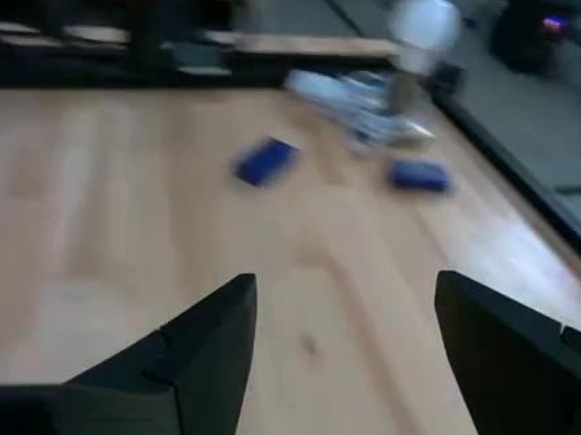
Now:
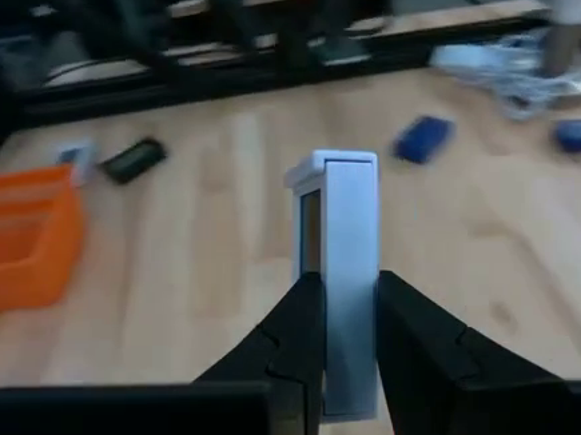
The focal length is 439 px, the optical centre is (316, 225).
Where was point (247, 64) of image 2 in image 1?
[92, 56]
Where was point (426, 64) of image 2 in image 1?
[281, 87]
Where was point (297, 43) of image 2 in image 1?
[149, 44]
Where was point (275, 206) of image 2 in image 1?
[94, 217]
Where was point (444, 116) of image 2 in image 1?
[290, 141]
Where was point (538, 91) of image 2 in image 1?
[380, 129]
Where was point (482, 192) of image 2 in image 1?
[314, 221]
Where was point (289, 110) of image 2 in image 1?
[132, 113]
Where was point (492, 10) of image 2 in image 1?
[356, 45]
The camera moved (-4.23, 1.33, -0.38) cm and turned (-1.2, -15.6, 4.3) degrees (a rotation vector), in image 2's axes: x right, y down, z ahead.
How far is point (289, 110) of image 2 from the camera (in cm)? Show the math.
In image 1: (132, 113)
Lens distortion: small
With the camera's turn undone = (132, 113) rotated by (1.2, 15.6, -4.3) degrees = (253, 121)
Disparity in x = 253 - 289 = -36 px
Pixels from centre = 253 - 316 = -63 px
Depth = (focal length * move right - pixels from centre * move ahead) / disparity = (439 * (-4.23) - (-63) * (-0.38)) / (-36) = (-1856.97 - 23.94) / (-36) = -1880.91 / (-36) = 52.2 cm
